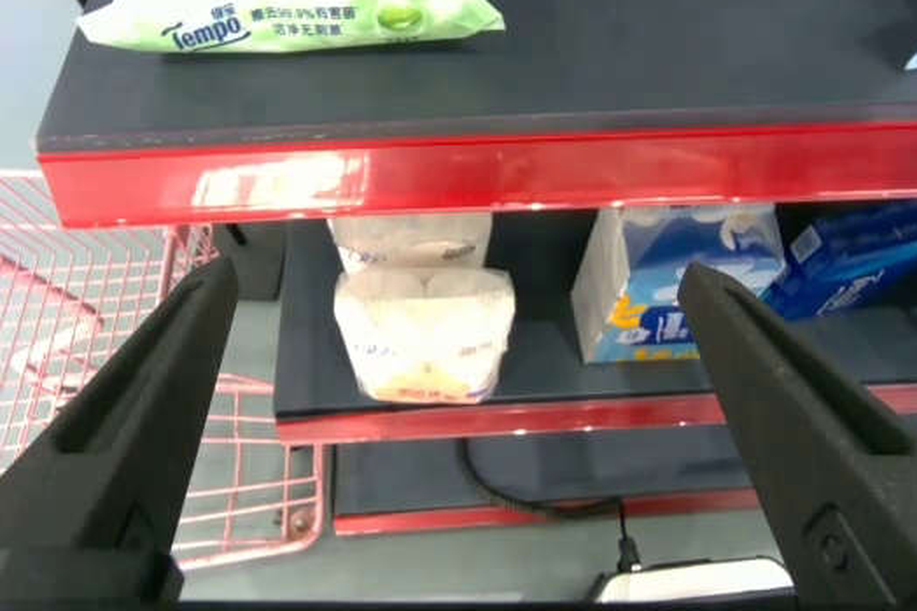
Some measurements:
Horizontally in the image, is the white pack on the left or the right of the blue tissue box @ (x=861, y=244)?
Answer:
Left
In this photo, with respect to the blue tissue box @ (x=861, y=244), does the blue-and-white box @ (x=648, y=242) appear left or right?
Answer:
Left
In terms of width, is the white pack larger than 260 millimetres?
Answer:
No
